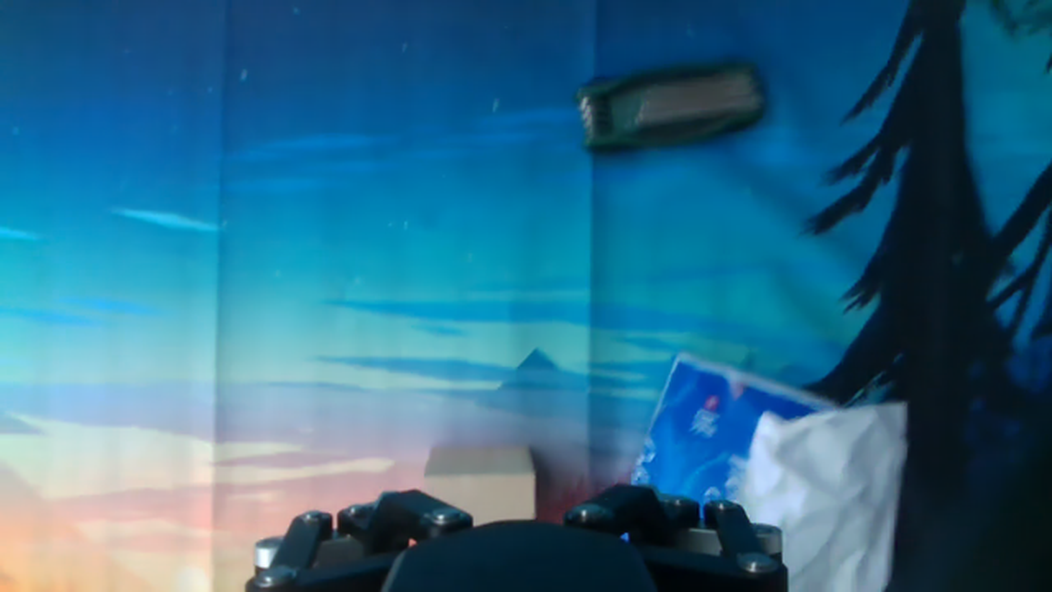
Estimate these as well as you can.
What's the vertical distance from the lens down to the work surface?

It's 44 centimetres up.

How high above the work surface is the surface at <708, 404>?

It's 4 centimetres up.

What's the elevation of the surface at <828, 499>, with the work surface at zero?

It's 4 centimetres up.

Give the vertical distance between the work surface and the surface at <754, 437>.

It's 5 centimetres up.

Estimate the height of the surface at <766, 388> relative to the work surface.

Its height is 4 centimetres.

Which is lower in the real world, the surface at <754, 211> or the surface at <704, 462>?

The surface at <754, 211> is lower.

